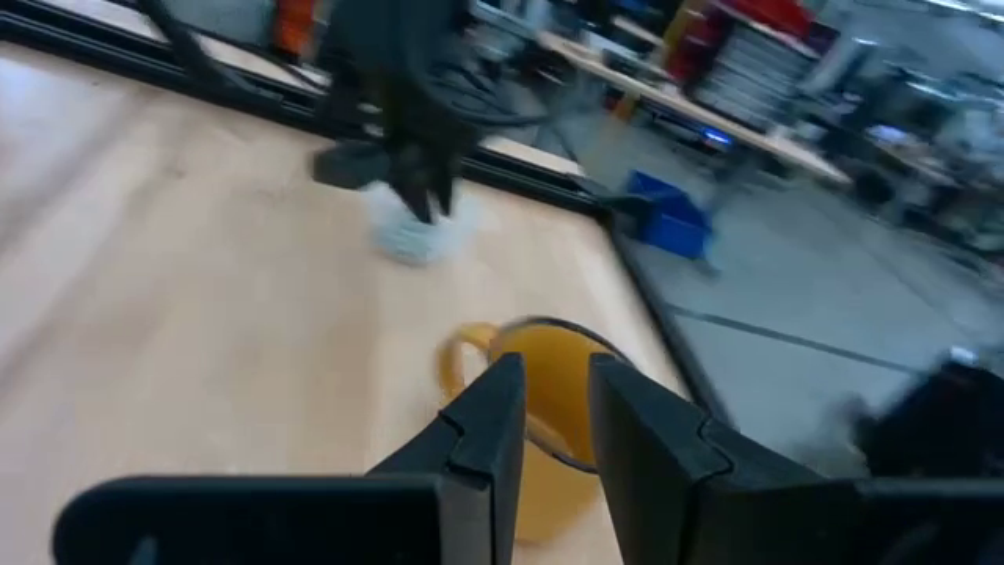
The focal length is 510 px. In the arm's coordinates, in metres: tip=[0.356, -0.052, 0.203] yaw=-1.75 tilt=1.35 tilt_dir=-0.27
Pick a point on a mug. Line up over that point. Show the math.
Mug: pixel (556, 344)
Spot straight below the gripper: below the image
Error right in the image ~ 0.073 m
Error up in the image ~ 0.173 m
Image right, in the arm's axes = (cos(yaw), sin(yaw)) = (cos(-1.75), sin(-1.75)) = (-0.178, -0.984)
Image up, in the arm's axes = (-sin(yaw), cos(yaw)) = (0.984, -0.178)
Move = error right * image right + error up * image up = 0.073 * (-0.178, -0.984) + 0.173 * (0.984, -0.178) = (0.157, -0.103) m
Target = tip + move = (0.356, -0.052) + (0.157, -0.103) = (0.513, -0.155) m
Length of the move = sqrt(0.157**2 + (-0.103)**2) = 0.188 m
Lined up before the move (within 0.02 m)? 0.188 >= 0.02, so no
